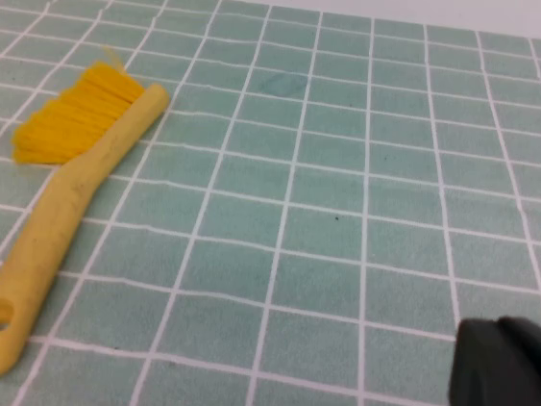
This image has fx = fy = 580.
the brush at (68, 211) camera range ... 31 cm
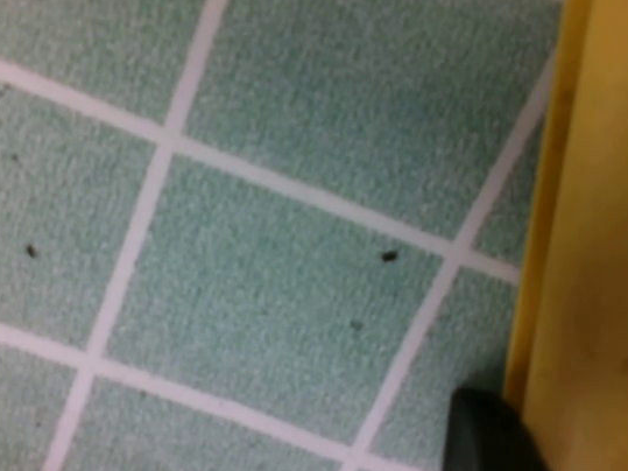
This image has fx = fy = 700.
the brush handle at (606, 252) camera range ... 9 cm
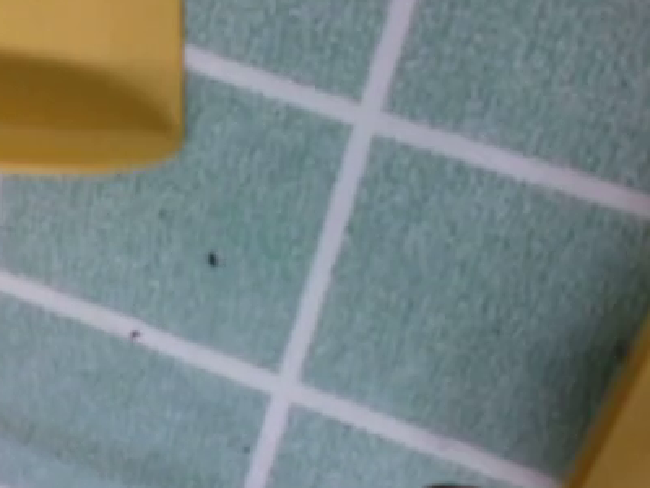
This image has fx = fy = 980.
the surface at (511, 316) camera range ... 13 cm
